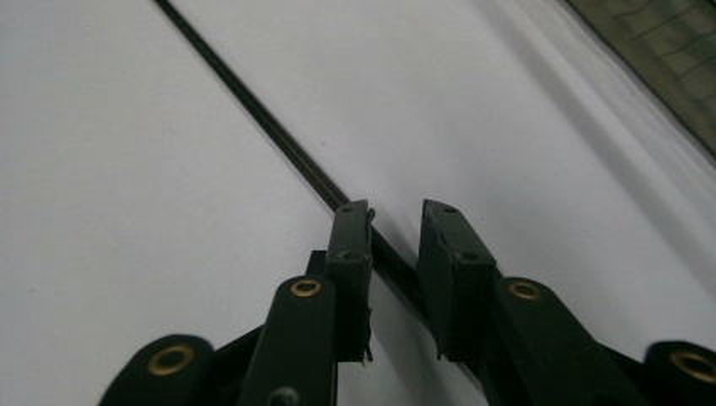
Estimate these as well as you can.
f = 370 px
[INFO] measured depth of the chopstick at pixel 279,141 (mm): 123
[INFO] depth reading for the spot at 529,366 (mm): 51
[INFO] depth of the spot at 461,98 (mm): 126
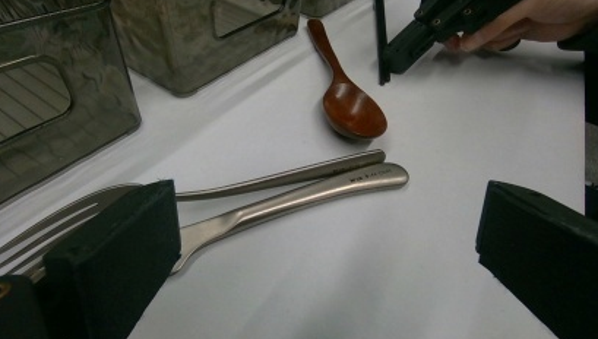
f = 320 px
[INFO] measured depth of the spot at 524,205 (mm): 75
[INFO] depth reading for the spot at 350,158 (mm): 194
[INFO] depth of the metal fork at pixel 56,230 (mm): 134
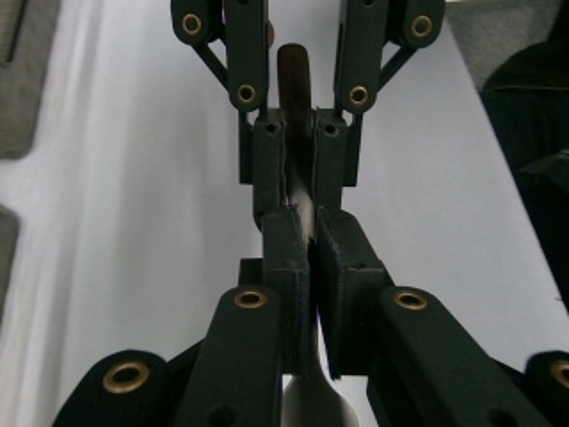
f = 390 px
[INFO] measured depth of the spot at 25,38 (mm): 222
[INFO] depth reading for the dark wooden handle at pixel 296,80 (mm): 107
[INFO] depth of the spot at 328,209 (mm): 92
